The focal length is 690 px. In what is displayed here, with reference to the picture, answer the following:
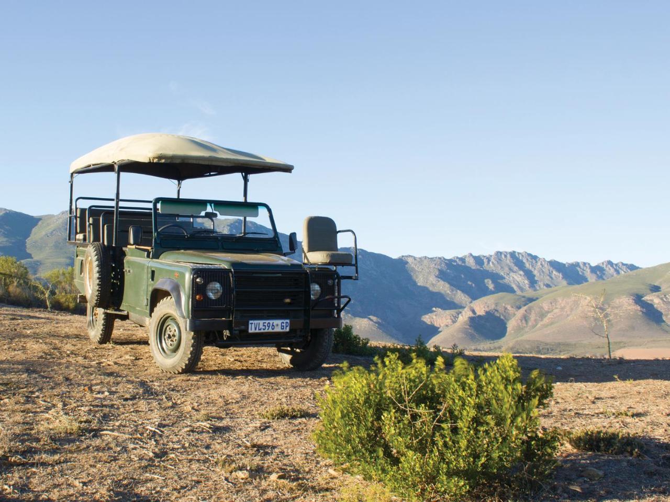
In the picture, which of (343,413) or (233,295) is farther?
(233,295)

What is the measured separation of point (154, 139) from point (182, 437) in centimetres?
548

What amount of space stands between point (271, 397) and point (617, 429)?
3.51m

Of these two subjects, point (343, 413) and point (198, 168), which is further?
point (198, 168)

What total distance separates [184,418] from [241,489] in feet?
6.40

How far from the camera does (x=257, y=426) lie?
6297 mm

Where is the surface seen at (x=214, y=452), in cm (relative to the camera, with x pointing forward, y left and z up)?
(545, 95, -159)

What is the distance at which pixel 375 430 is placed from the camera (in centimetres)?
451

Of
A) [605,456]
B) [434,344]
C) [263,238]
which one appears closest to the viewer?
[605,456]

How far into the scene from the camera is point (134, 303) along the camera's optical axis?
980 centimetres

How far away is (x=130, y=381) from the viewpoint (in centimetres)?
812

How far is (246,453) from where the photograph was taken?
5.46 meters

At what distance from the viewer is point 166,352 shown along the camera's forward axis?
9.04 m

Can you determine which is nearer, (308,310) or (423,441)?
(423,441)

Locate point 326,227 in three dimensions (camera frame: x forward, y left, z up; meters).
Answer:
(10.98, 0.14, 0.38)

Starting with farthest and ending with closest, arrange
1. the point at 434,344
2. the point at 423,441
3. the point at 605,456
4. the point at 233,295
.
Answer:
the point at 434,344, the point at 233,295, the point at 605,456, the point at 423,441

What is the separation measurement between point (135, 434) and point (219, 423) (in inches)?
32.3

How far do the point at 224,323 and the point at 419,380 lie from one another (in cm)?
425

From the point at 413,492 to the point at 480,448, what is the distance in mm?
496

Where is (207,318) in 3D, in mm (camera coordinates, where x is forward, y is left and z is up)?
(8305, 1532, -809)

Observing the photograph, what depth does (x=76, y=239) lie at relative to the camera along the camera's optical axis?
39.4ft

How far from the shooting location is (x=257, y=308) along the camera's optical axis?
8578 mm

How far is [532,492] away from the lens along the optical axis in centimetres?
452
